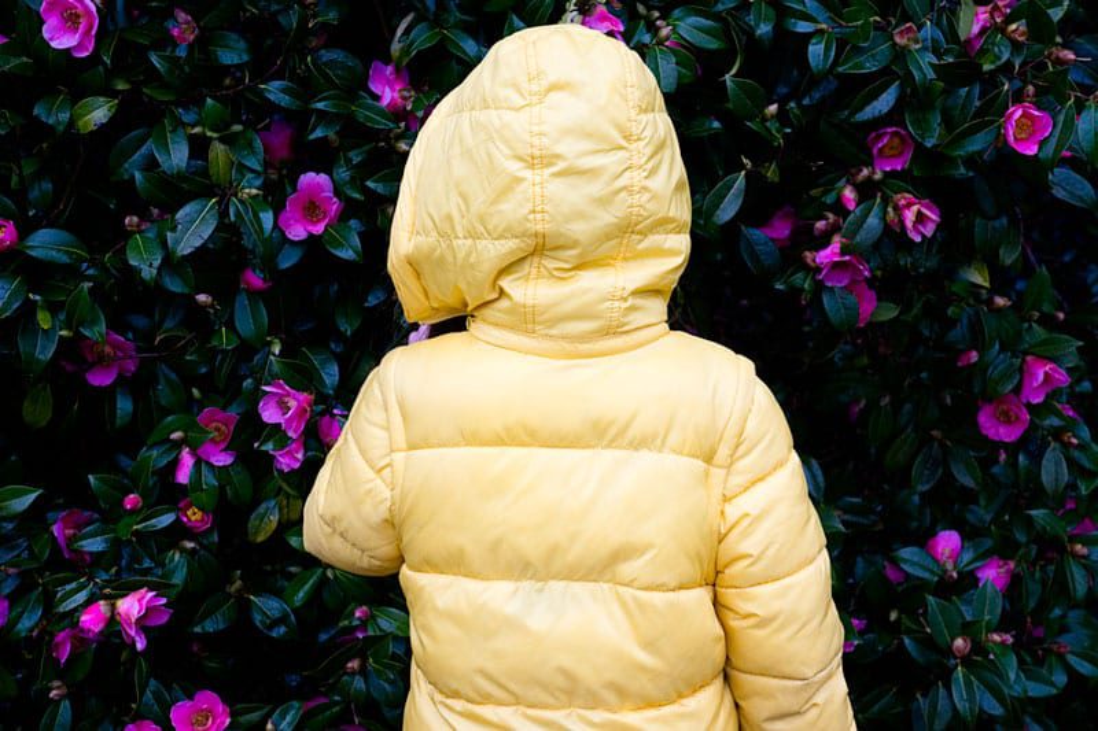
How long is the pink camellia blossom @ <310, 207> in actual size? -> about 7 cm
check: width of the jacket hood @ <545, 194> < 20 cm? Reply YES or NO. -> NO
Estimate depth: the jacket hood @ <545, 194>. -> about 113 cm
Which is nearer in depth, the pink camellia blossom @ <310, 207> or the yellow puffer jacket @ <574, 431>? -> the yellow puffer jacket
